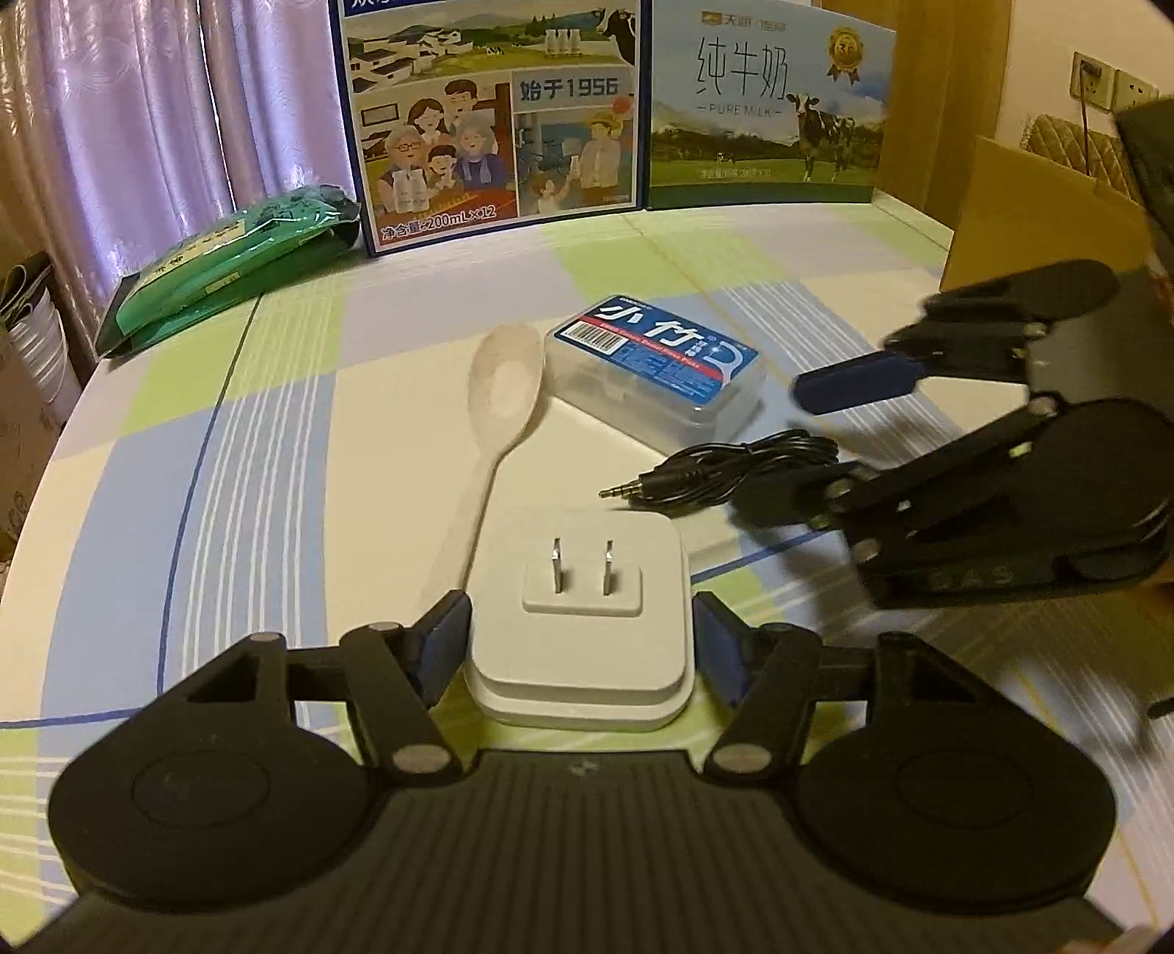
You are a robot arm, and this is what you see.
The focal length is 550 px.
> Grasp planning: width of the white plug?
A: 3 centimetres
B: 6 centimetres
B
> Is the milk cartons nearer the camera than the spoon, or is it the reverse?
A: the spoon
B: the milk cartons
A
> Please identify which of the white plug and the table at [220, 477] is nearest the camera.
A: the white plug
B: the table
A
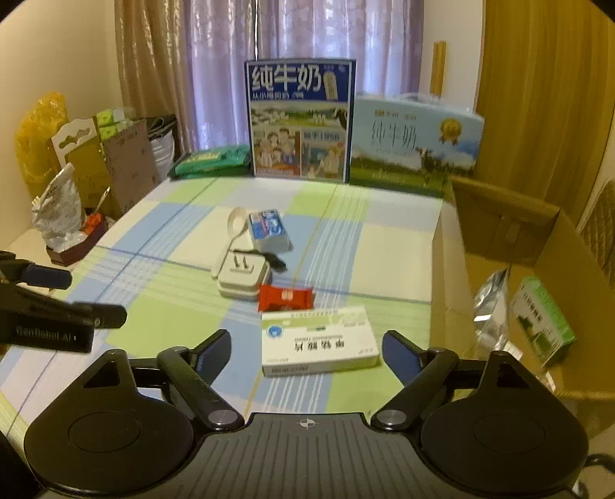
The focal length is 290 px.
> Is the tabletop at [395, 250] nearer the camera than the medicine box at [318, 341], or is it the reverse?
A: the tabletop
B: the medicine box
B
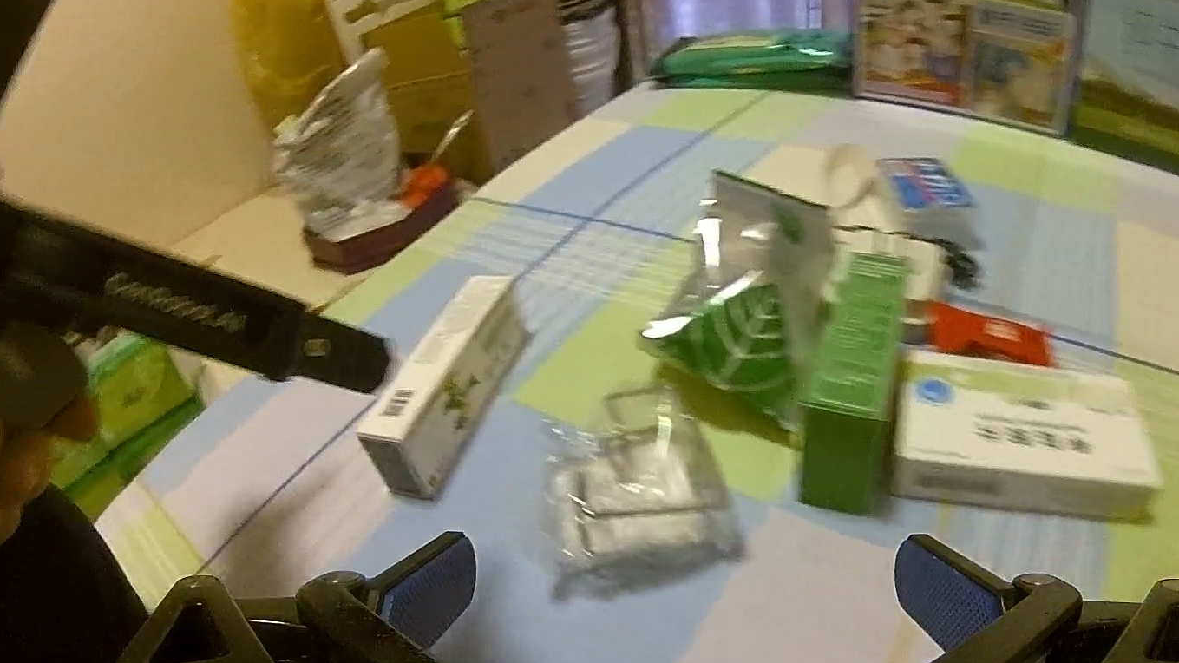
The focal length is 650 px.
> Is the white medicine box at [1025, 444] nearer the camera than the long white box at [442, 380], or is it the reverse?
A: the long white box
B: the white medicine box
B
